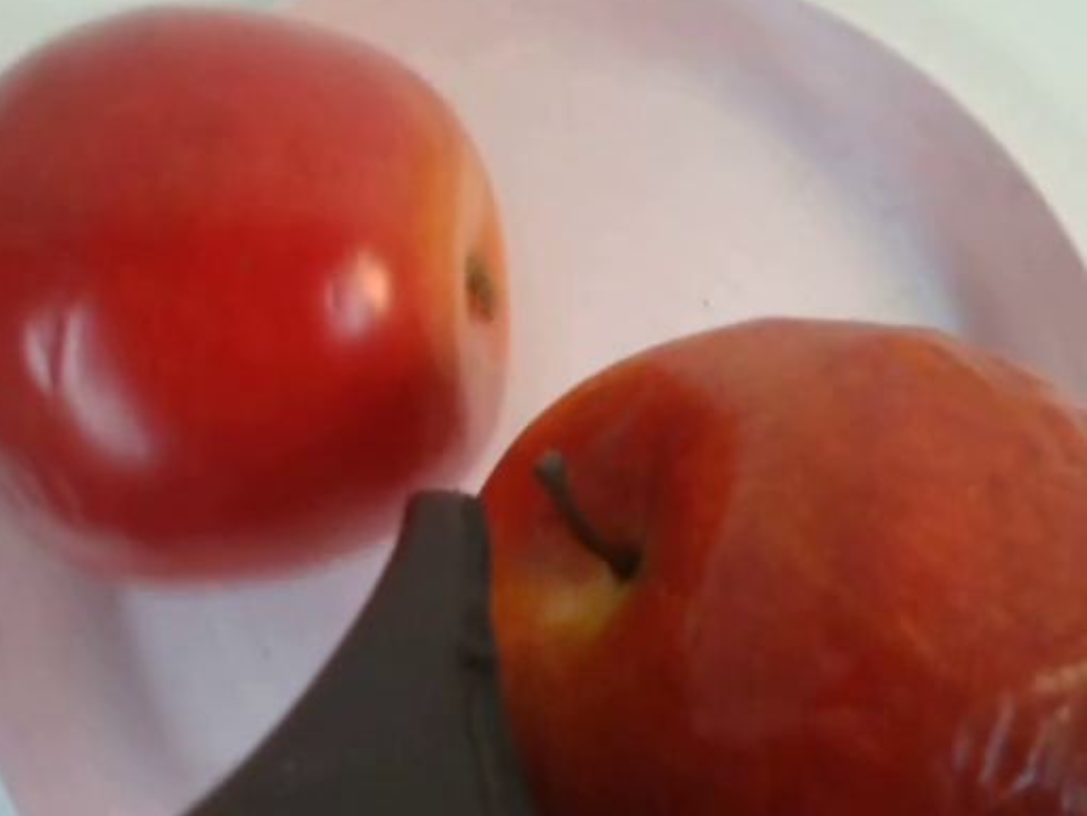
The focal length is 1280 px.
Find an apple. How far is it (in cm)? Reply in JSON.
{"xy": [204, 291], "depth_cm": 14.2}
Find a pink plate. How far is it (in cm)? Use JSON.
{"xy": [713, 157], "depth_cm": 22.3}
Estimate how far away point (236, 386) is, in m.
0.14
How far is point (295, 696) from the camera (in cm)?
21.9
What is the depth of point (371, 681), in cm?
7.9
